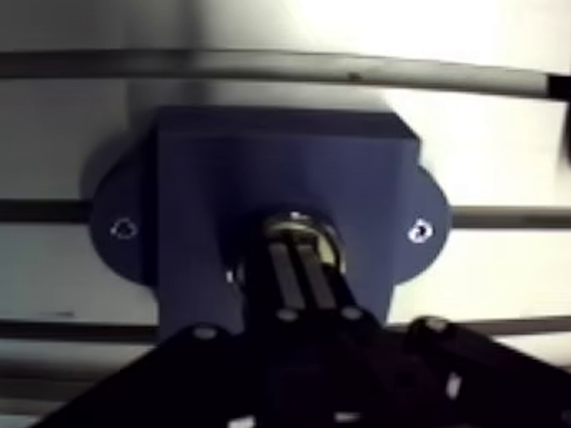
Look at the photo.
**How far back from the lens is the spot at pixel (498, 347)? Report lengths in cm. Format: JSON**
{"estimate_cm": 13.1}

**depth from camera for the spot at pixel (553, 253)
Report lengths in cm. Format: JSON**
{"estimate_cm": 23.7}

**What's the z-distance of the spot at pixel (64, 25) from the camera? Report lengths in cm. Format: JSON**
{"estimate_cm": 17.3}

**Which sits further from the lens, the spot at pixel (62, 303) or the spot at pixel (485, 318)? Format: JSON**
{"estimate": "spot at pixel (485, 318)"}

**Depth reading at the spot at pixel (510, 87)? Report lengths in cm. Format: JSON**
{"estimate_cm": 21.0}

